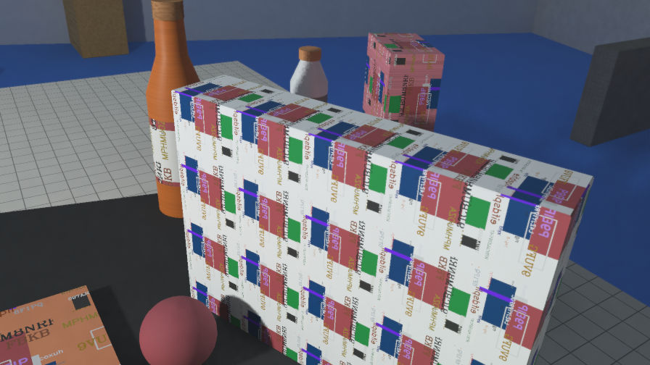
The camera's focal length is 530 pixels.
> Distance of the ball seen at (178,332) from the lens in cm?
37.6 cm.
> Where along the depth axis is the box seen at (367,231), counting from the camera in cm?
32.7 cm.
> Which is farther out, the spot at (175,274) or the spot at (585,221)?
The spot at (585,221).
> Please tell me the depth of the spot at (619,134) as seen from the camera. Use cm.
246.8 cm.
> Distance of the box seen at (367,231) relative to the ball seen at (178,332) in cm?
15.8 cm.
> Depth to the spot at (537,174), please. Use cm.
28.9 cm.
> How do the spot at (257,98) and the spot at (137,154) compare, which is closer to the camera?
The spot at (257,98).
